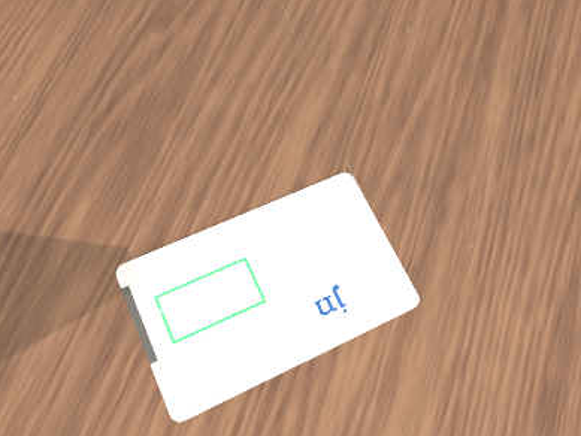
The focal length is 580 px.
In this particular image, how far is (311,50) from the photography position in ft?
0.74

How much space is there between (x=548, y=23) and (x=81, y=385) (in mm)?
221

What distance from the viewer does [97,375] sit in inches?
7.12

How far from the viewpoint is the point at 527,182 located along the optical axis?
0.20m

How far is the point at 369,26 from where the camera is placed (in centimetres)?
23.1

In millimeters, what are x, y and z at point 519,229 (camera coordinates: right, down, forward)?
(81, 4, 199)

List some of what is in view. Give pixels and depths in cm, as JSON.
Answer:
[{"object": "card", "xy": [263, 293], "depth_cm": 18.9}]

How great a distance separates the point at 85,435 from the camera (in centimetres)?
17.5

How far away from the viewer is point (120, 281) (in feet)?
0.63

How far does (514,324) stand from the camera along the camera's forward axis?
0.610 feet

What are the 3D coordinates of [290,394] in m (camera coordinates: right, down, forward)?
(0.000, 0.055, 0.178)

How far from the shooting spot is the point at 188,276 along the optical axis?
7.54 inches

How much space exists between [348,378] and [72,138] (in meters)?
0.13
